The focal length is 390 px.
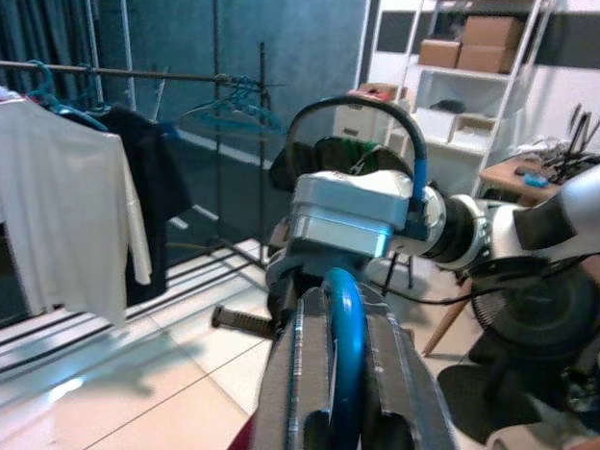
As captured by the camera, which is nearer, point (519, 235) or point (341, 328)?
point (341, 328)

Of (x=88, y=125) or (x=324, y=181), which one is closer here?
(x=324, y=181)

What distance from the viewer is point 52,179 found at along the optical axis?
1.015 metres

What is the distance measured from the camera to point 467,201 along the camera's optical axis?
1.295ft

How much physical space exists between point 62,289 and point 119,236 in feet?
0.826

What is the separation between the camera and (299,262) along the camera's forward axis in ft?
0.660

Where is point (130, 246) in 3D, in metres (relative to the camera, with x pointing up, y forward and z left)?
(-0.063, 1.147, 0.498)

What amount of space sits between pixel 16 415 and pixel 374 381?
1.349 meters

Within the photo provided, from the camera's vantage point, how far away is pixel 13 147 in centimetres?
96.8

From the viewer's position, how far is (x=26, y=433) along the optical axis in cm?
101.7

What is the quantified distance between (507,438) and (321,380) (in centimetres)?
135.5

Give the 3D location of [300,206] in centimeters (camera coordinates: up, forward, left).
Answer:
(0.9, 18.3, 0.0)

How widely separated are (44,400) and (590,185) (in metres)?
1.348

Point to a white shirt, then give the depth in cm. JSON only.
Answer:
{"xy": [62, 209], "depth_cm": 106.1}

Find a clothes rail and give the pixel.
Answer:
(139, 72)

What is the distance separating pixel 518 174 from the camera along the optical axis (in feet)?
4.678

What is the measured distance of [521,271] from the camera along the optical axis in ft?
1.188

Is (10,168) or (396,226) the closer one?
(396,226)

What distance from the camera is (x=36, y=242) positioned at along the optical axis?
106.8 cm
